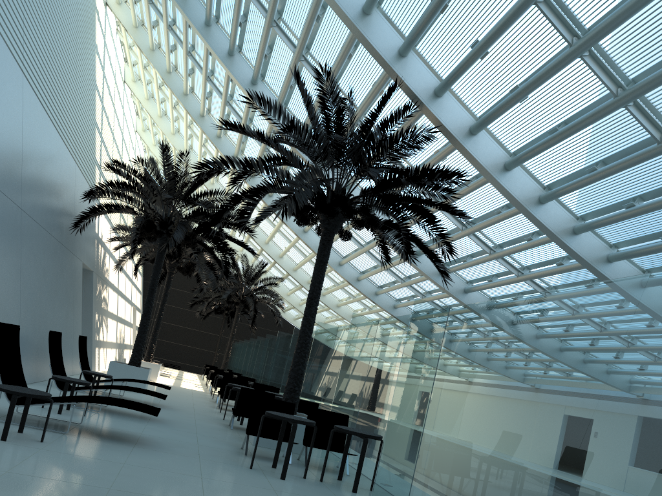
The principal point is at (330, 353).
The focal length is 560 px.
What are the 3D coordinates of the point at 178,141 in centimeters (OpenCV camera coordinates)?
(-731, -1009, 2693)

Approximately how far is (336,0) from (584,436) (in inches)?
356

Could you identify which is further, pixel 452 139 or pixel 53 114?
pixel 53 114

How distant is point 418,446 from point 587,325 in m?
3.13

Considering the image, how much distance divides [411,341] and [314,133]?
4094mm

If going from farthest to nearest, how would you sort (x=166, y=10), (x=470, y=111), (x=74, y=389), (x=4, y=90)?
(x=166, y=10) > (x=470, y=111) > (x=4, y=90) > (x=74, y=389)

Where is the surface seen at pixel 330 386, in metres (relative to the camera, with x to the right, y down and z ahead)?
(-0.01, 0.74, 12.36)

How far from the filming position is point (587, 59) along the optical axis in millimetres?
7858

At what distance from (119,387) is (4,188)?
12.6 feet

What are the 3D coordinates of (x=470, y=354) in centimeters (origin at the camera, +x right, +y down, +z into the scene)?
(164, 2, 659)

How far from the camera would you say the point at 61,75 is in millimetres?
13526

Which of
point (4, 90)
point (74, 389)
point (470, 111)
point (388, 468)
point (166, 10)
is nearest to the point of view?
point (388, 468)

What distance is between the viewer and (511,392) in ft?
18.4

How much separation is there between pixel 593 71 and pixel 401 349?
475cm

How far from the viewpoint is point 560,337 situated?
507cm

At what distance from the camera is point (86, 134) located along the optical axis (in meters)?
17.0

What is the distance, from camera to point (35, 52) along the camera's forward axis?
1130 centimetres

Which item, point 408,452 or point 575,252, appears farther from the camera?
point 575,252

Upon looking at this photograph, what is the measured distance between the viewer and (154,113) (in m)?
26.7

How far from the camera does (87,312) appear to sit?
18.4 m

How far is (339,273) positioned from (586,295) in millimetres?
18034

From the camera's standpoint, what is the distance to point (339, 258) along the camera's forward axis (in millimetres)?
22586
